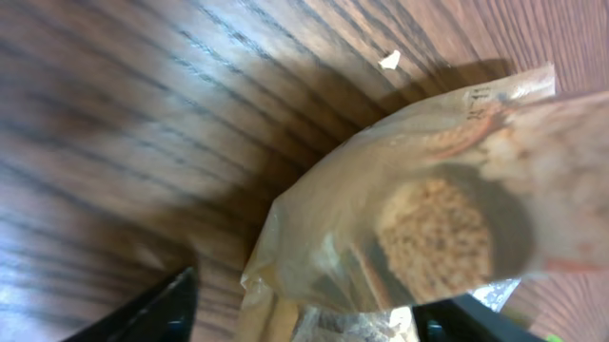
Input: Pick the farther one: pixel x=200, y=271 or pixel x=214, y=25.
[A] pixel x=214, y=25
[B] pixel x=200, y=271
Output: B
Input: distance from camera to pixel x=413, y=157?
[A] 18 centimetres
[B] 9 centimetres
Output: B
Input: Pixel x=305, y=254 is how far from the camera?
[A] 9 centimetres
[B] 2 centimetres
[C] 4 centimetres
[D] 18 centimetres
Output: A
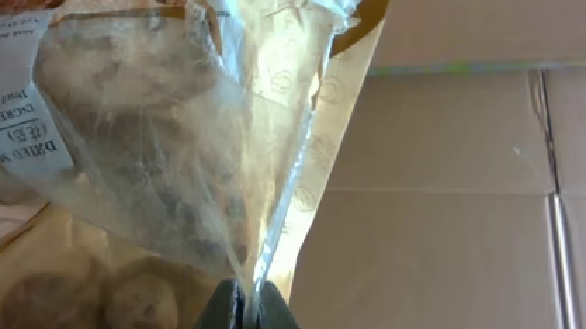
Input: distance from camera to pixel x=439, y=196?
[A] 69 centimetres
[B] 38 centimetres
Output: A
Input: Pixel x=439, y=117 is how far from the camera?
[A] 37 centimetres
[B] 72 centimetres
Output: B
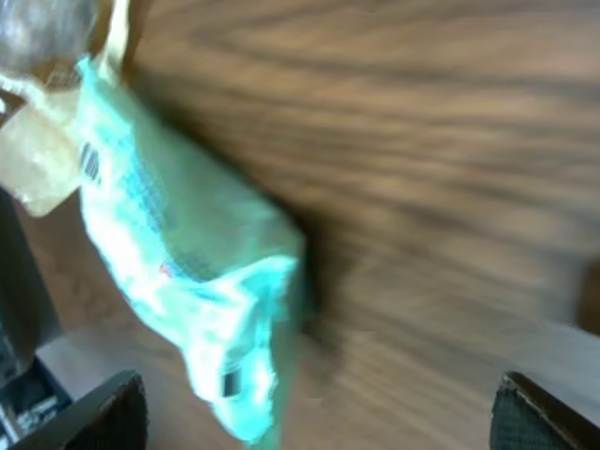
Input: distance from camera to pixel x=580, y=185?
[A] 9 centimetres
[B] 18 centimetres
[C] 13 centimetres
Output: A
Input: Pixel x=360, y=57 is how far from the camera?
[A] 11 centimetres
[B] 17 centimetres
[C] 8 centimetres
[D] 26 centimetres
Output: A
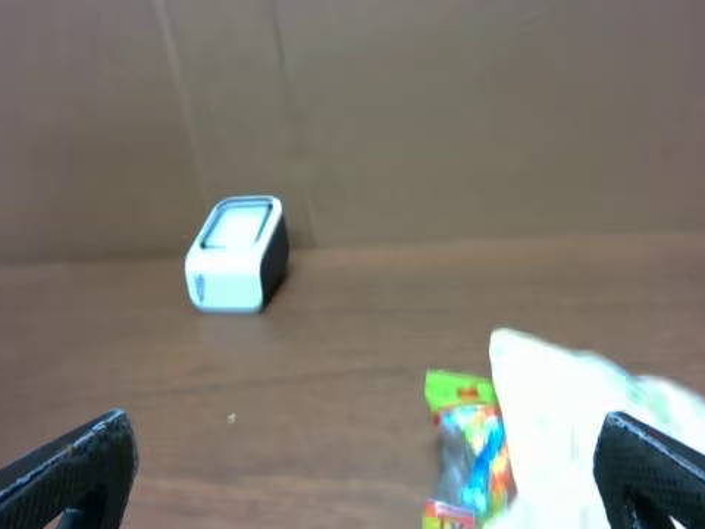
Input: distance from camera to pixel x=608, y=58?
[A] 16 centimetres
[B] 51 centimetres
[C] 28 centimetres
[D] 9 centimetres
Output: B
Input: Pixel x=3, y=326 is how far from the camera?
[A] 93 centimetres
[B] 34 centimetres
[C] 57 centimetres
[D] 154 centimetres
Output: C
